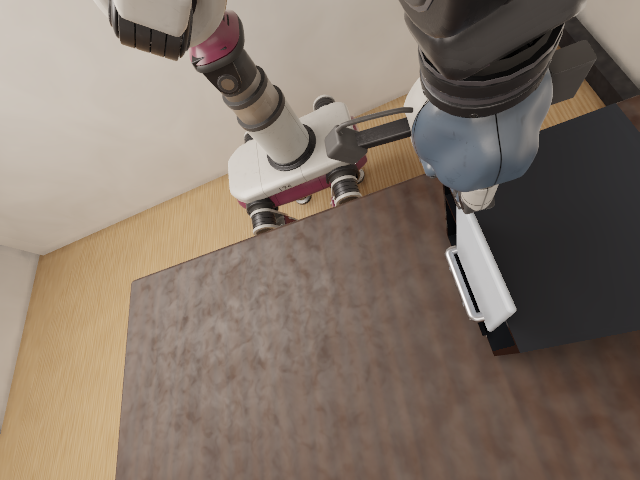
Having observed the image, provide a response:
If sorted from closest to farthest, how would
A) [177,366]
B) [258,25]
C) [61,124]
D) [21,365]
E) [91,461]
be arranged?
[177,366], [258,25], [61,124], [91,461], [21,365]

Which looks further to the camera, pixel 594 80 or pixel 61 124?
pixel 61 124

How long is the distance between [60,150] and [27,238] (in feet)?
3.66

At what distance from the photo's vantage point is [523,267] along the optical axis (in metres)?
0.34

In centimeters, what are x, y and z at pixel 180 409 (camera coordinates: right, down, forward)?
(-33.2, 40.3, 74.6)

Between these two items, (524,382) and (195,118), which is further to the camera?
(195,118)

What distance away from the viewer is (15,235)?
2239mm

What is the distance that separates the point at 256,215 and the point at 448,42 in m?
1.08

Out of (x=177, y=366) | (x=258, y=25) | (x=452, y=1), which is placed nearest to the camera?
(x=452, y=1)

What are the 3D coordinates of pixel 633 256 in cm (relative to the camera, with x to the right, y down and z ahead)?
(31.2, 1.6, 31.2)

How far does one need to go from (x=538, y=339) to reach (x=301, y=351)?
0.47 meters

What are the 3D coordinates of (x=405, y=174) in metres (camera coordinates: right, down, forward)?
(0.423, -0.324, 1.552)

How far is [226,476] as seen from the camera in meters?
0.65

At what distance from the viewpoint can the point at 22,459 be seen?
1886 mm

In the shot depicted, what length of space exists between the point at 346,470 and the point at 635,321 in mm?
507

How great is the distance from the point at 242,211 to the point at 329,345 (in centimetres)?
137.0

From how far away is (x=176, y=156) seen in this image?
1.83 m

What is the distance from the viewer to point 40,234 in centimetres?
228.1

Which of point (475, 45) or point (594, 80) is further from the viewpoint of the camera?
point (594, 80)

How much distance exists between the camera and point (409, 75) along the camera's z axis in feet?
5.28

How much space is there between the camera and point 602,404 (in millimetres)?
474

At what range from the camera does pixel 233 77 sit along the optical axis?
2.546 ft

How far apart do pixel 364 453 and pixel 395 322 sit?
0.24m
